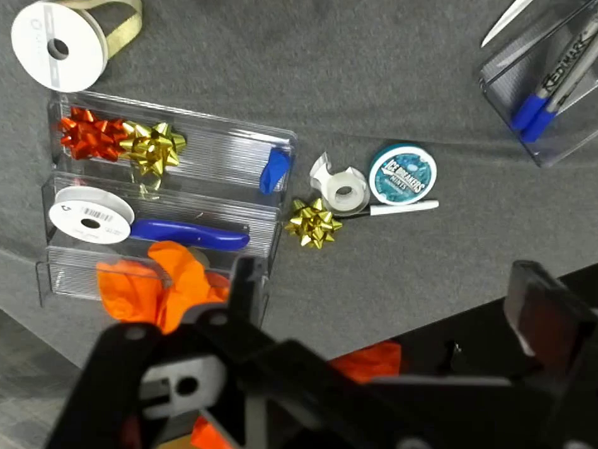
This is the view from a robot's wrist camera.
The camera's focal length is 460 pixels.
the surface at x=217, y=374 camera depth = 0.114 meters
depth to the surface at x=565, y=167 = 0.556 meters
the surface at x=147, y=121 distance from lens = 0.503 meters
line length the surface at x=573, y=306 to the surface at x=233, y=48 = 0.418 meters
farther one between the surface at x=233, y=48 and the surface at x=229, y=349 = the surface at x=233, y=48
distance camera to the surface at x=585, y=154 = 0.547 meters
